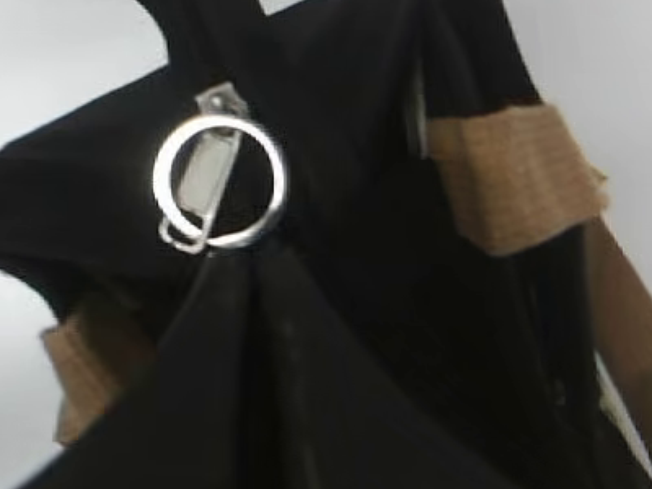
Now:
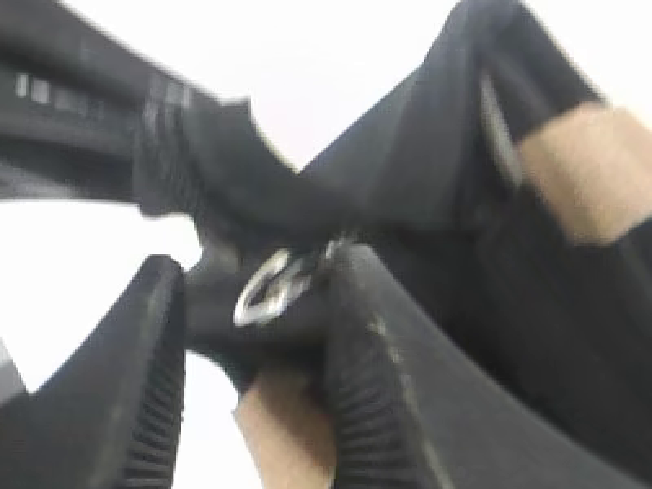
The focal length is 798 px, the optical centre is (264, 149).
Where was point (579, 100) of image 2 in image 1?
[509, 93]
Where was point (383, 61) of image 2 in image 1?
out of view
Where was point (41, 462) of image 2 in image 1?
on the gripper
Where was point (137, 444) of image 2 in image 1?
on the gripper
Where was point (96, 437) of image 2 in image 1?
on the gripper
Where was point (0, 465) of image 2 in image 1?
on the gripper
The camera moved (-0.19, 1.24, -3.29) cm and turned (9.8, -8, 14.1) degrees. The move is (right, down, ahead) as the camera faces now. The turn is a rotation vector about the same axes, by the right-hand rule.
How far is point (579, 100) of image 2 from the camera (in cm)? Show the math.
Match in image 1: (509, 93)
Lens distortion: small
Corrected for the turn = (509, 93) rotated by (-9.8, 8, -14.1) degrees = (630, 154)
Shift in y = 154 - 100 = 54 px
Pixels from centre = 154 - 149 = 5 px
Depth = (focal length * move down - pixels from centre * move ahead) / shift = (798 * 1.24 - 5 * (-3.29)) / 54 = (989.52 - (-16.45)) / 54 = 1005.97 / 54 = 18.6 cm
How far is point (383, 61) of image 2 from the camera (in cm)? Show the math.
Match in image 1: out of view, so can't triangulate
Depth by eye ≈ 36.9 cm
